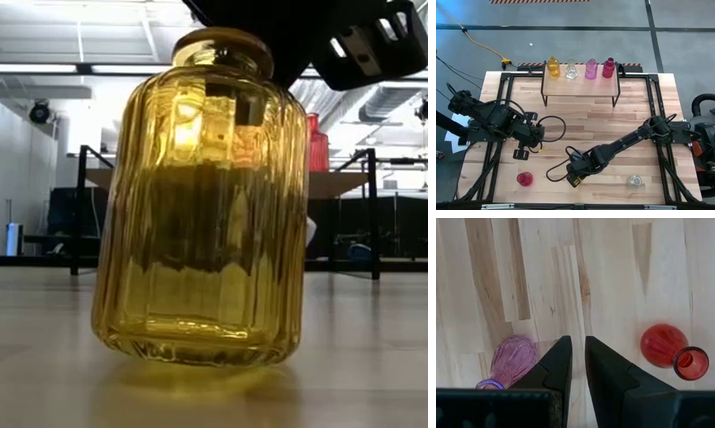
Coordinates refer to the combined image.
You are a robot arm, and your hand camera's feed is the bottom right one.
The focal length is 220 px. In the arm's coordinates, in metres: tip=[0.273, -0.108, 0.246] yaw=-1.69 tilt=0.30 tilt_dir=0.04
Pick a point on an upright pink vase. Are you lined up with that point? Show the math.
Upright pink vase: pixel (514, 358)
Where the gripper would land: (574, 312)
Gap right in the picture ~ -0.102 m
Gap up in the picture ~ -0.078 m
Picture right, in the arm's axes = (cos(yaw), sin(yaw)) = (cos(-1.69), sin(-1.69)) = (-0.119, -0.993)
Picture up, in the arm's axes = (-sin(yaw), cos(yaw)) = (0.993, -0.119)
Move = gap right * picture right + gap up * picture up = -0.102 * (-0.119, -0.993) + (-0.078) * (0.993, -0.119) = (-0.065, 0.111) m
Goal = tip + move = (0.273, -0.108) + (-0.065, 0.111) = (0.208, 0.003) m
Length of the move = sqrt((-0.065)**2 + 0.111**2) = 0.129 m
Lined up (within 0.02 m)? 0.129 >= 0.02, so no
